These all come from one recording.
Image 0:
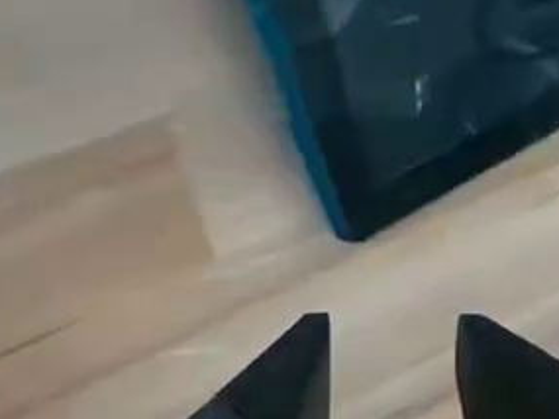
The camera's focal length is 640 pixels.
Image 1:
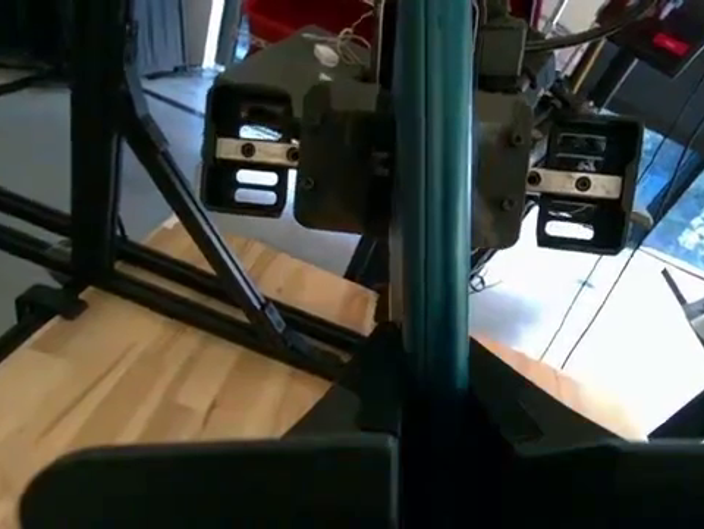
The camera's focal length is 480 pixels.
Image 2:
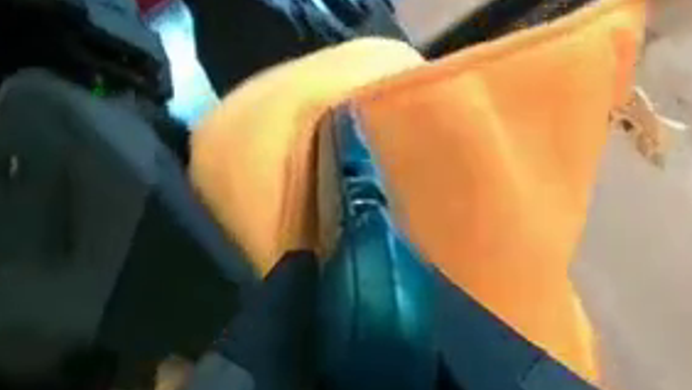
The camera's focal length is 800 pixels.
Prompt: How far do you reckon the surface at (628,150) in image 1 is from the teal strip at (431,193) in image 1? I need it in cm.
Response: 15 centimeters

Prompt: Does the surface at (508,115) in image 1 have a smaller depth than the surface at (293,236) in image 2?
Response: no

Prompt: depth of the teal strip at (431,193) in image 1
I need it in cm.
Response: 8 centimeters

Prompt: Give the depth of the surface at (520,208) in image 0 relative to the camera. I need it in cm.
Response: 20 centimeters

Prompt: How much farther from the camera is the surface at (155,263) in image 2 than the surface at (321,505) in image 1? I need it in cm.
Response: 11 centimeters

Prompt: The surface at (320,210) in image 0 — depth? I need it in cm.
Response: 16 centimeters

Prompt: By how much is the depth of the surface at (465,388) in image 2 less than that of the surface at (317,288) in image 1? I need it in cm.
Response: 62 centimeters

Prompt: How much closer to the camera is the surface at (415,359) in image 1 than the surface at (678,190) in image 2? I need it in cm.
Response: 39 centimeters

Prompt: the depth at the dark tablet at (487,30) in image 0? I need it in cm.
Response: 14 centimeters

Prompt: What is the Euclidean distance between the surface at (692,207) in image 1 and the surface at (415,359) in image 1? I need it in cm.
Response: 417 centimeters

